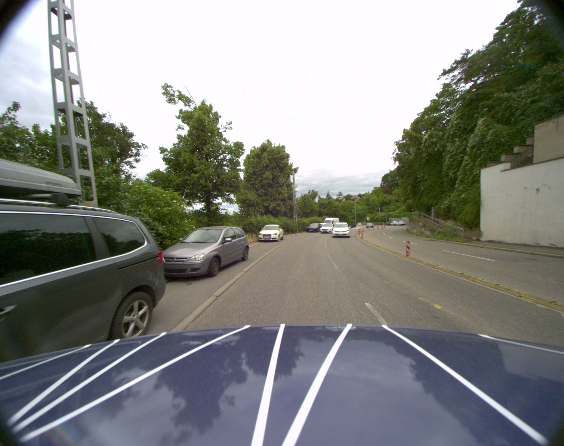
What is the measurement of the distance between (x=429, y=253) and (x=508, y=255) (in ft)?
10.9

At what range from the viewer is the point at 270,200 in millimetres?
28560

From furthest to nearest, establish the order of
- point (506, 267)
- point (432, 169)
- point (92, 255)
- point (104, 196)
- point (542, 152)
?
point (432, 169)
point (542, 152)
point (506, 267)
point (104, 196)
point (92, 255)

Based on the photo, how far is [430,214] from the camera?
26.4 metres

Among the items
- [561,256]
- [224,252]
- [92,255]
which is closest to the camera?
[92,255]

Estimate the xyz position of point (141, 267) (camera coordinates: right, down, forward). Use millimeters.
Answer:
(-1942, 574, 2714)

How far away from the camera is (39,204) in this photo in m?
2.05

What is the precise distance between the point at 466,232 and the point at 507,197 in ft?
16.9

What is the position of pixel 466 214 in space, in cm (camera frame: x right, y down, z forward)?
(1519, -85, 1639)

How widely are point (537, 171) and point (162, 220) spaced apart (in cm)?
1882

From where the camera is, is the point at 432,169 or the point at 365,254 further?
the point at 432,169

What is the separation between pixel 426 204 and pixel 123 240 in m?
31.6

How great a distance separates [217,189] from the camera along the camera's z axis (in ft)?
47.9

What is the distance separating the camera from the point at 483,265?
7.47 meters

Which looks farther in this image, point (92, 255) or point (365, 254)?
point (365, 254)

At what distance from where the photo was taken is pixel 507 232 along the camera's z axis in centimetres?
1234

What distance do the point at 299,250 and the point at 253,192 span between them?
1829cm

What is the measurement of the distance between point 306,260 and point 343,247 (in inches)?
203

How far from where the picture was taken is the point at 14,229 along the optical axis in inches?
65.0

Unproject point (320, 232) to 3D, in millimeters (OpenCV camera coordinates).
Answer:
(5962, 1113, 31709)

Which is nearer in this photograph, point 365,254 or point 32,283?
point 32,283

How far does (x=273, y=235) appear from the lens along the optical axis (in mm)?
15938

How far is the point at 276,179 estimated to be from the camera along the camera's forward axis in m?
29.0
